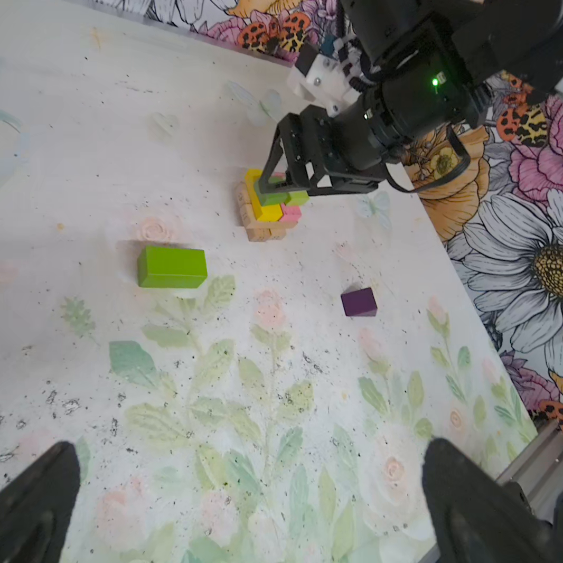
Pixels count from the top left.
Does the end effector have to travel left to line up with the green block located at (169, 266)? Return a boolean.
true
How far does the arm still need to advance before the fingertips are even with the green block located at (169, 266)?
The green block located at (169, 266): 24 cm.
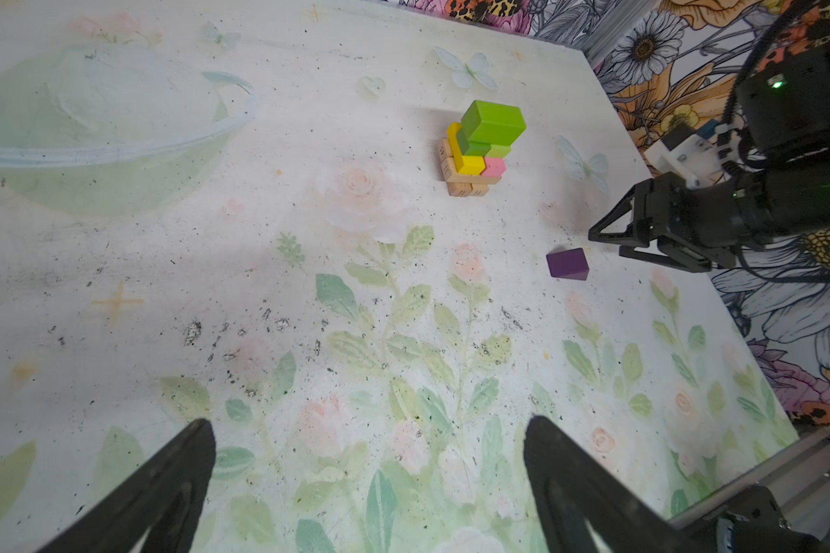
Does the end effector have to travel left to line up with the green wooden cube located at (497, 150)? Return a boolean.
false
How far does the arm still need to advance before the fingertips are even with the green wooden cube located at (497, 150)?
The green wooden cube located at (497, 150): 33 cm.
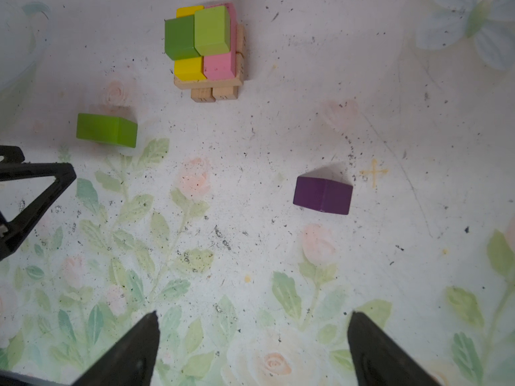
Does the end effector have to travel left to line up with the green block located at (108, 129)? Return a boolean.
true
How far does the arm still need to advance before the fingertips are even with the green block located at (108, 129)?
The green block located at (108, 129): 21 cm.
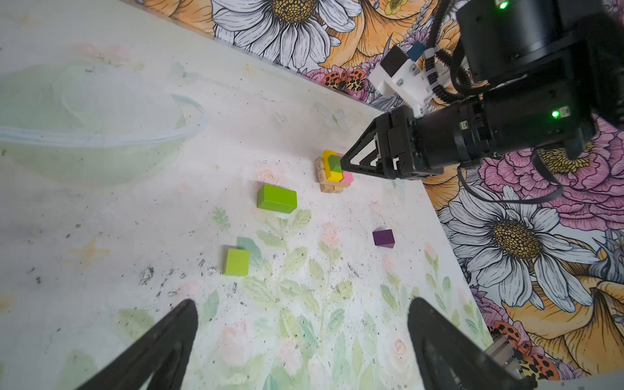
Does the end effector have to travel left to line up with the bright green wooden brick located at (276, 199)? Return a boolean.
true
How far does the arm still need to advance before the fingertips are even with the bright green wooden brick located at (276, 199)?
The bright green wooden brick located at (276, 199): 25 cm.
